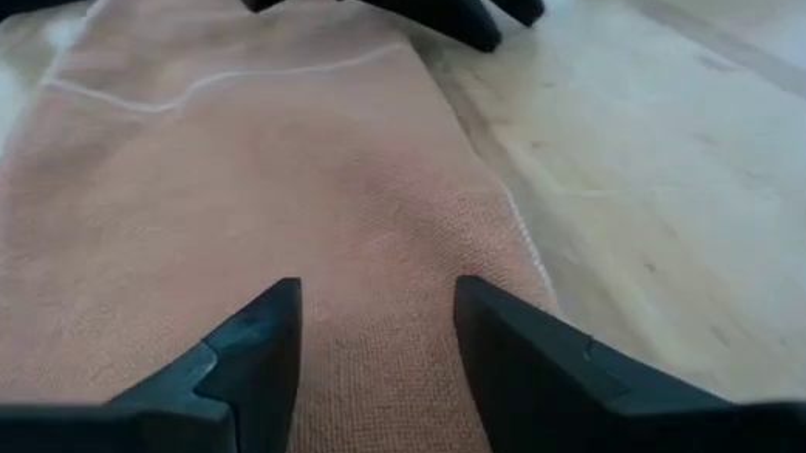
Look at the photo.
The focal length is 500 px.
**Question:** What's the hand-relative offset to the cloth located at (x=239, y=153) (cm)? Roughly is fine. Spell it out.
**Answer:** five centimetres to the left, one centimetre up, eight centimetres forward

